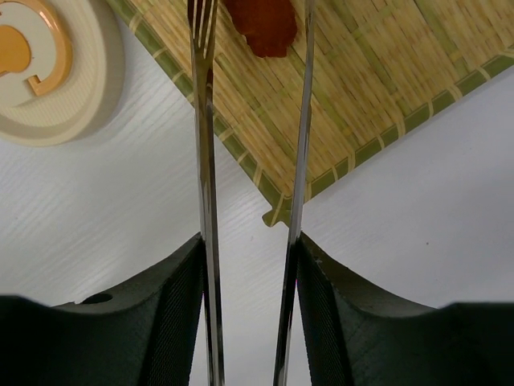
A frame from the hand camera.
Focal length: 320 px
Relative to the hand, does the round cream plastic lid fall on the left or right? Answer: left
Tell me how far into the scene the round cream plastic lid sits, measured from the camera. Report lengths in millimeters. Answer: 198 mm
